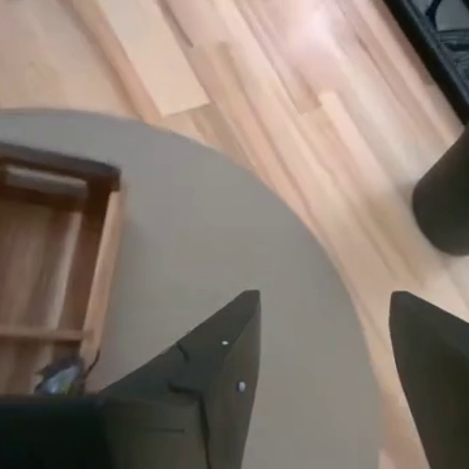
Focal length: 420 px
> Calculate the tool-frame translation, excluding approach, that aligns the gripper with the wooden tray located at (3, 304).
Left by 6.4 in; down by 2.2 in
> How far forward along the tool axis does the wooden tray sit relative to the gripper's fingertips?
Approximately 3.8 in
